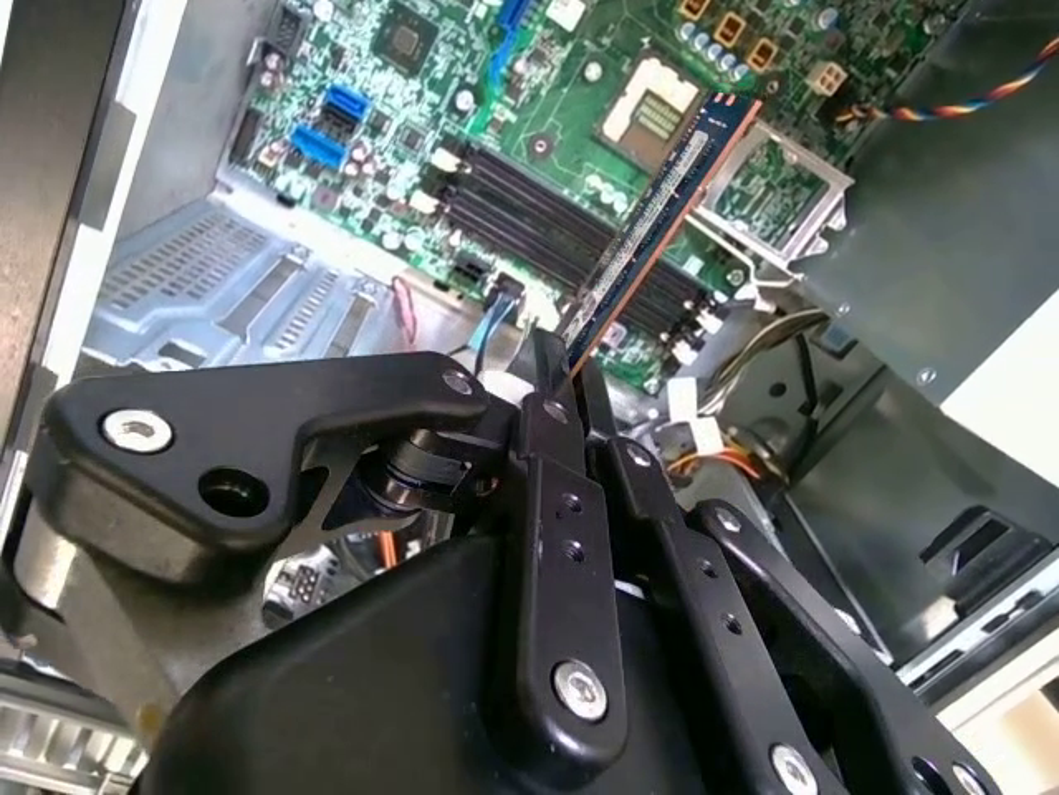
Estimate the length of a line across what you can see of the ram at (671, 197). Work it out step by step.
True size: about 6.3 cm
Edges: (569, 350), (738, 97)
Size in pixels = sqrt((738 - 569)^2 + (350 - 97)^2) = 304 px
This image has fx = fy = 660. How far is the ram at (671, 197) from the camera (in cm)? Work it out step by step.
Depth = focal length * true size / size in pixels = 660 * 6.3 / 304 = 13.7 cm
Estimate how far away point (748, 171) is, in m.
0.31
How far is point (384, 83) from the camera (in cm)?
28.4
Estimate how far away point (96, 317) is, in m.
0.20
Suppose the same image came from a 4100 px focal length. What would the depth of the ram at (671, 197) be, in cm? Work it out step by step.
Depth = focal length * true size / size in pixels = 4100 * 6.3 / 304 = 85.0 cm
